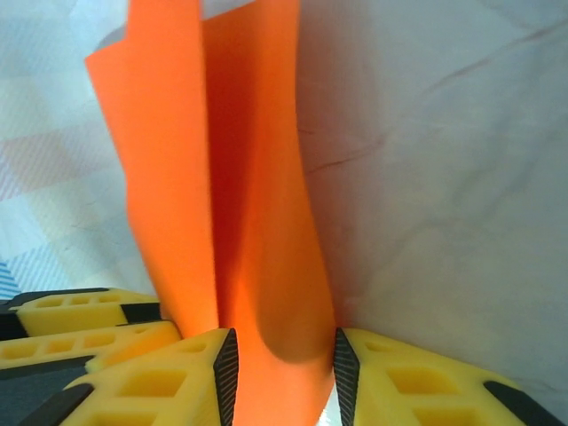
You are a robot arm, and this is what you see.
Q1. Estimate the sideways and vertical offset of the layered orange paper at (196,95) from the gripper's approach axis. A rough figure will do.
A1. Move 2 cm to the left and 6 cm up.

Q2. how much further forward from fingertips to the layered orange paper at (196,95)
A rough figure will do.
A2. Close to 3 cm.

